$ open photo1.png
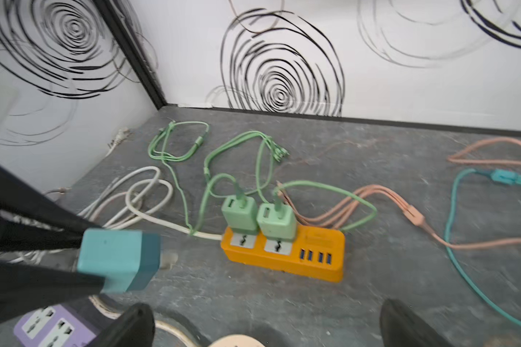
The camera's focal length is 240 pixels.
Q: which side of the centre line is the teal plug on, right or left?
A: left
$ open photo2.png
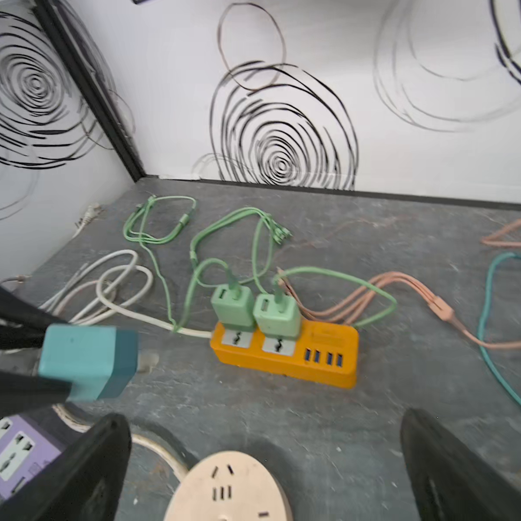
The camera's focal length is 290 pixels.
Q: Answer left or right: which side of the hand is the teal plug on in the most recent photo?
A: left
